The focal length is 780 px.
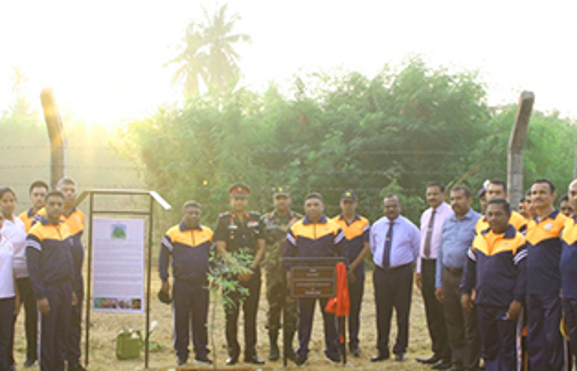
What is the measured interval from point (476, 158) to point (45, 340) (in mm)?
10067

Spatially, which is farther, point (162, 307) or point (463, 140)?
point (463, 140)

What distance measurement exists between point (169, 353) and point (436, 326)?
9.97ft

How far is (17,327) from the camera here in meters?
10.1

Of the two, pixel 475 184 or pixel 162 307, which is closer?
pixel 162 307

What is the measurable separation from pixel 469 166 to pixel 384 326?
731 centimetres

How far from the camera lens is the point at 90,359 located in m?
8.51

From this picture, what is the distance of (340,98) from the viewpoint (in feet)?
54.2

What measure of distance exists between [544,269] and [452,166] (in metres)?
8.90

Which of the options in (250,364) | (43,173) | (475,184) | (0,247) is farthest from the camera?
(43,173)

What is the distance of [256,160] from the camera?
16.2m

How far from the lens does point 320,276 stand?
810cm

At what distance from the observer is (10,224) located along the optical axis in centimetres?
745

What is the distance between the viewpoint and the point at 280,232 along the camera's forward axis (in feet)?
27.9

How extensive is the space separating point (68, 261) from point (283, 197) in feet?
8.15

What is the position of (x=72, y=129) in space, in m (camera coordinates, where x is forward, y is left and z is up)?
(47.59, 13.22, 3.39)

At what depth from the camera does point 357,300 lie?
8.84m

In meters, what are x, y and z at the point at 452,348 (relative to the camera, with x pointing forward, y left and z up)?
(7.82, -1.66, -1.65)

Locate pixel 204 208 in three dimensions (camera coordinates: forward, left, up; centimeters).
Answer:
(1525, 164, -46)

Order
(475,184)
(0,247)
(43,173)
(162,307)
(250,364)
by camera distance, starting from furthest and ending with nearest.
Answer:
(43,173), (475,184), (162,307), (250,364), (0,247)

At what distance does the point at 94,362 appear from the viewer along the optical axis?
8.36 metres

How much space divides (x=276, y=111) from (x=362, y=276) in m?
8.25

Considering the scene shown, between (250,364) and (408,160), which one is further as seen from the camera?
(408,160)
